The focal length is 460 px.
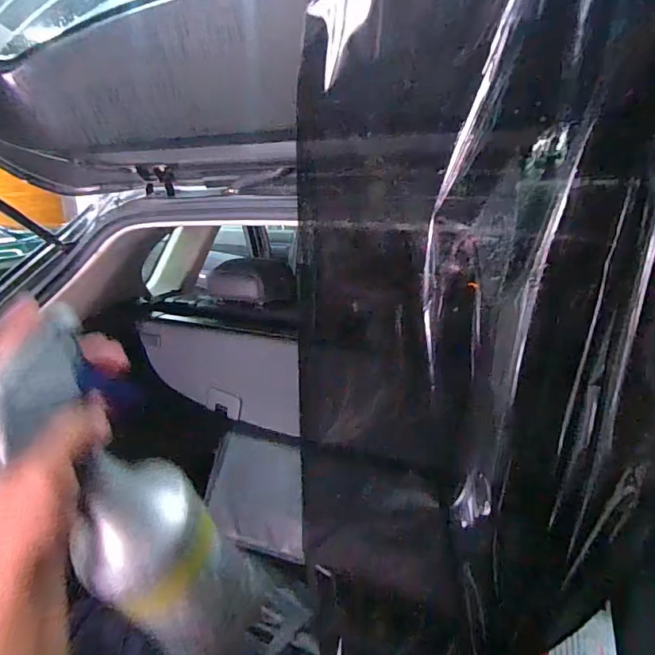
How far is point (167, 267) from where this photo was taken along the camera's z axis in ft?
4.27

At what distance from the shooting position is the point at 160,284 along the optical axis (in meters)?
1.28

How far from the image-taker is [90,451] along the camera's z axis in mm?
284

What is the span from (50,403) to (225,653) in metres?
0.26

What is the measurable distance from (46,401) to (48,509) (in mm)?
60

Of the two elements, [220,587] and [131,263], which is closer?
[220,587]

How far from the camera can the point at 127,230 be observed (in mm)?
898

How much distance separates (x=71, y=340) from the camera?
11.99 inches

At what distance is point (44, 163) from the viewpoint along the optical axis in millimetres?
855

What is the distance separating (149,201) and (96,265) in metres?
0.17

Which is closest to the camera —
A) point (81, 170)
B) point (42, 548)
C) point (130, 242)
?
point (42, 548)

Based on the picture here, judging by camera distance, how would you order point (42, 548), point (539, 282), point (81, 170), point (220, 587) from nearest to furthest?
point (539, 282), point (42, 548), point (220, 587), point (81, 170)

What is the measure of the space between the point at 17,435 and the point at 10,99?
2.371ft

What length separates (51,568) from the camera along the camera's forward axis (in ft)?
0.91

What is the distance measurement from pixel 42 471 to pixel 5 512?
29 mm

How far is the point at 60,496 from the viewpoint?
26.4 centimetres

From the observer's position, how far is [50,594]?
28.1cm

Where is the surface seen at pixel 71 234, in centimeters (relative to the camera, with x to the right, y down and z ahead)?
(-53.7, -19.6, 94.7)

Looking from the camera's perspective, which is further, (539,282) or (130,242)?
(130,242)

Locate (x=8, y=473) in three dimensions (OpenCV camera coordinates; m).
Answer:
(-0.170, 0.078, 0.245)

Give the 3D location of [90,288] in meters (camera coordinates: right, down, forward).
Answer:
(-0.477, -0.080, 0.914)

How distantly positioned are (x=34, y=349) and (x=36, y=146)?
709mm

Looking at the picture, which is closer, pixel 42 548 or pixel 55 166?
pixel 42 548
